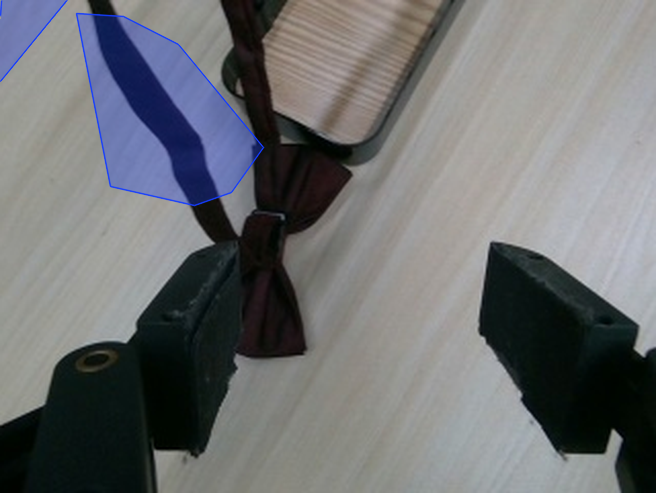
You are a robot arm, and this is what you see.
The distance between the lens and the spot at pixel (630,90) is 25.3 cm.
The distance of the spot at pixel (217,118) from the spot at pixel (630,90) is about 24.1 cm.
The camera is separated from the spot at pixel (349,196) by 25.8 cm.
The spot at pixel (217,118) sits 27.6 cm from the camera.
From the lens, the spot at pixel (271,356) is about 24.1 cm away.
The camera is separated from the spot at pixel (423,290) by 24.4 cm.
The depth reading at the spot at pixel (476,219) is 24.8 cm.
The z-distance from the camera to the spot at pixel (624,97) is 25.2 cm.
